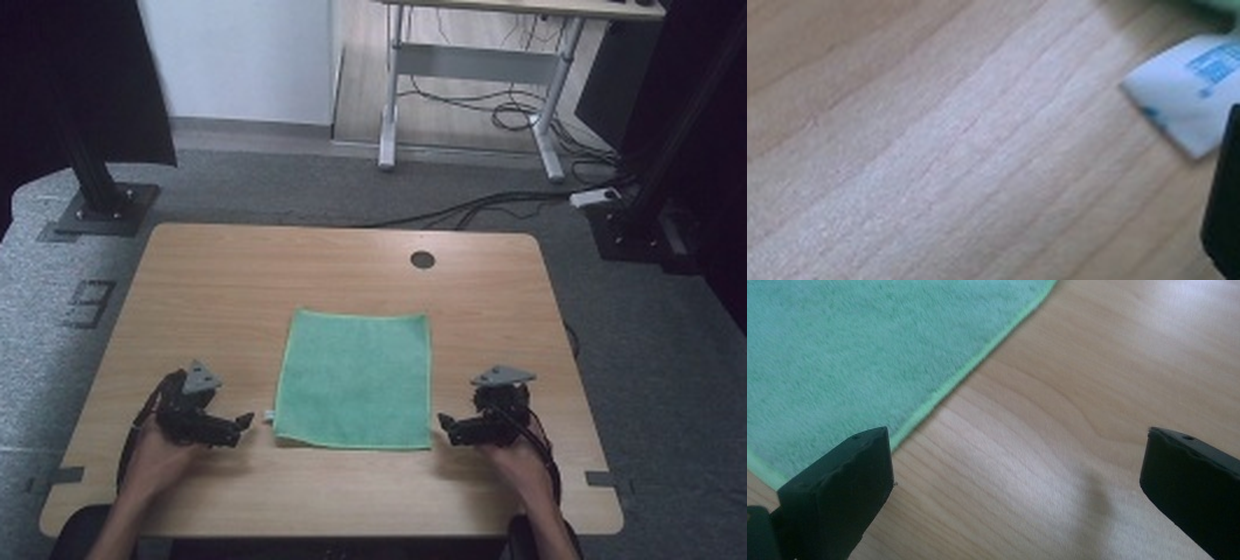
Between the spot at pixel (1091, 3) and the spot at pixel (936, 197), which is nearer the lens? the spot at pixel (936, 197)
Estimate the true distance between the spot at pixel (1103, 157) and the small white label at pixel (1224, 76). approx. 2.7 cm
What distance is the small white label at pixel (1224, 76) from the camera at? approx. 12.8 cm
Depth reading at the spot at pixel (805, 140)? approx. 11.6 cm
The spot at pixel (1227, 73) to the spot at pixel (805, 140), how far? approx. 8.0 cm
